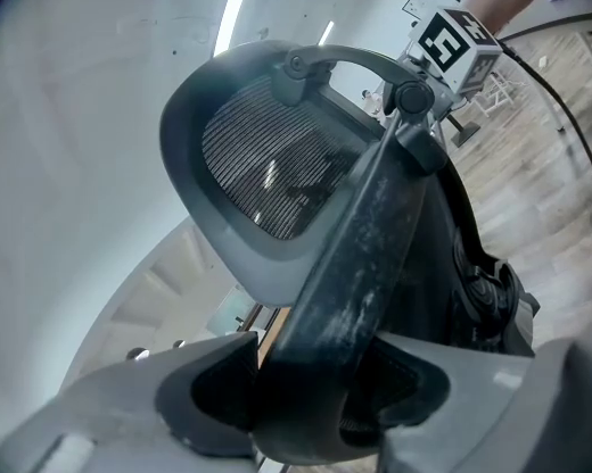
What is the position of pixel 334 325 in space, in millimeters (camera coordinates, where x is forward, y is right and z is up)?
(85, 20, -48)

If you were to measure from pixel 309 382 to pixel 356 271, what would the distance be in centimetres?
6.9

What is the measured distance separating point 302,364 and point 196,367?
2.10 inches

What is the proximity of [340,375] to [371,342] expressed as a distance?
26 millimetres

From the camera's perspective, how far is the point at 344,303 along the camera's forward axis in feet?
0.287

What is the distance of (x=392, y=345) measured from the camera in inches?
2.77

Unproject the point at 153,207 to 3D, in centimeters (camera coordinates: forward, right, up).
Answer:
(160.8, -159.6, 33.7)

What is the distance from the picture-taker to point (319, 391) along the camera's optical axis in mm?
76

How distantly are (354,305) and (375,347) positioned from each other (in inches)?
1.12

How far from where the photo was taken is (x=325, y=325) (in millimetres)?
84

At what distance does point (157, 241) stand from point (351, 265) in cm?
204.7

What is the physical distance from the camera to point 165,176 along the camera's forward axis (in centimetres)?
177.4

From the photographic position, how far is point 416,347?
63 millimetres

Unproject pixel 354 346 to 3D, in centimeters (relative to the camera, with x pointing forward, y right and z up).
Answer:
(8.2, 3.2, -6.1)

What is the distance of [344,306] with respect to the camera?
87 millimetres

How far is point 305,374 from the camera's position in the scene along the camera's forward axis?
0.255 feet

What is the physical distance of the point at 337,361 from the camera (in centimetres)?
8.0
